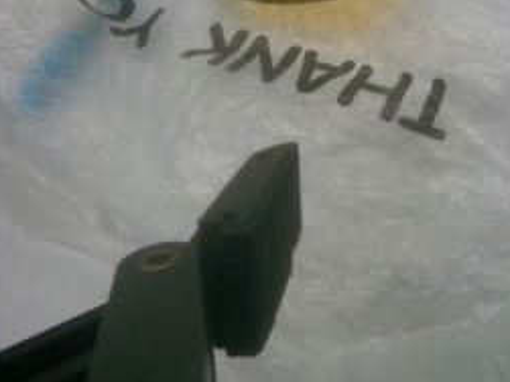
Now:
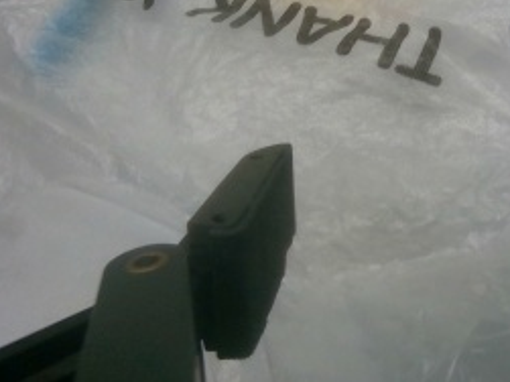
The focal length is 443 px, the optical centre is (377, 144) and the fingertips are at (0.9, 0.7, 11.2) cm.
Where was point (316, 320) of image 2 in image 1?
out of view
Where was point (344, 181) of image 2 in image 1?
[345, 243]
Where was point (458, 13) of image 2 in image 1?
[463, 64]
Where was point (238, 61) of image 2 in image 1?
[235, 109]
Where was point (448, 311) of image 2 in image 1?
out of view
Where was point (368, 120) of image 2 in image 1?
[370, 176]
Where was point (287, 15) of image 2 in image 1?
[286, 59]
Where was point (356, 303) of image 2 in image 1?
[357, 380]
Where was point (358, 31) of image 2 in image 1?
[360, 79]
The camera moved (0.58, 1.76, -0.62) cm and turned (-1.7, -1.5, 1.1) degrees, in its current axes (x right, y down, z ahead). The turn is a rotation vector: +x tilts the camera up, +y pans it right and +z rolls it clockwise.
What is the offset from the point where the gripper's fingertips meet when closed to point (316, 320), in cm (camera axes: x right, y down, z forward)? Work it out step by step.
Same point in image 1: out of view, so can't triangulate
Depth by eye ≈ 14.4 cm
Right of the camera = (x - centre x) * depth / focal length = (316 - 377) * 14.4 / 443 = -2.0 cm
Down from the camera = (y - centre y) * depth / focal length = (320 - 144) * 14.4 / 443 = 5.7 cm
From the fingertips = (right, down, depth) - fingertips = (-2.0, 5.7, 14.4) - (0.9, 0.7, 11.2) = (-2.9, 5.0, 3.2) cm
Is that point where the fingertips would close? no
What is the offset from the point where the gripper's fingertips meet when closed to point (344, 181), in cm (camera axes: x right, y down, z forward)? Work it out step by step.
Same point in image 1: (345, 243)
Lens distortion: small
Corrected for the turn = (345, 243) rotated by (1.7, 1.5, -1.1) degrees = (359, 230)
Disparity in y = 230 - 181 = 49 px
Pixels from centre = 230 - 144 = 86 px
Depth = (focal length * move down - pixels from centre * move ahead) / disparity = (443 * 1.76 - 86 * (-0.62)) / 49 = (779.68 - (-53.32)) / 49 = 833 / 49 = 17.0 cm
Right of the camera = (x - centre x) * depth / focal length = (344 - 377) * 17.0 / 443 = -1.3 cm
Down from the camera = (y - centre y) * depth / focal length = (181 - 144) * 17.0 / 443 = 1.4 cm
From the fingertips = (right, down, depth) - fingertips = (-1.3, 1.4, 17.0) - (0.9, 0.7, 11.2) = (-2.2, 0.7, 5.8) cm
Is that point where the fingertips would close? no
